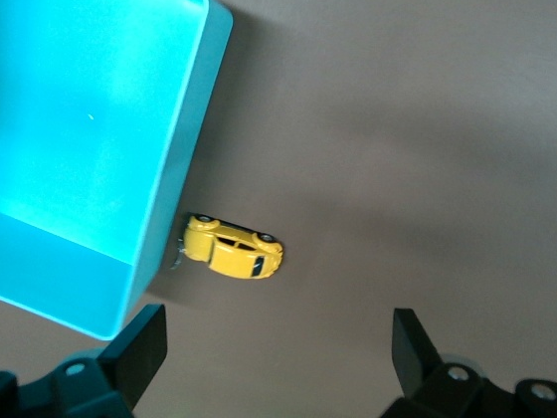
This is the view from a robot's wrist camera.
- how far in front of the tool tip is the yellow beetle car located at [236, 251], along the approach
Answer in cm. Just the number.
= 22.3
- Tell me the end-effector-frame translation to the glossy turquoise plastic bin located at [105, 44]. Answer in cm. Just the number. Use signs: + is right and down and forward.
= (-18.1, -17.7, +21.9)
- left/right distance from the fingertips to the yellow beetle car located at [236, 251]
Answer in cm. Just the number. Count right as positive.
= -5.9
